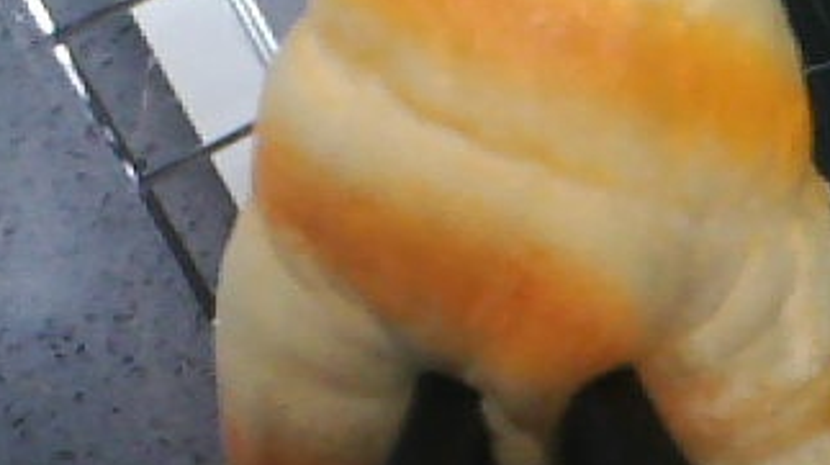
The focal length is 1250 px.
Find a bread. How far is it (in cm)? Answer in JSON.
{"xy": [538, 178], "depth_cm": 11.2}
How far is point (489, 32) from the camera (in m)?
0.11
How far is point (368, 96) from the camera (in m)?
0.12
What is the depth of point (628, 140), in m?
0.11
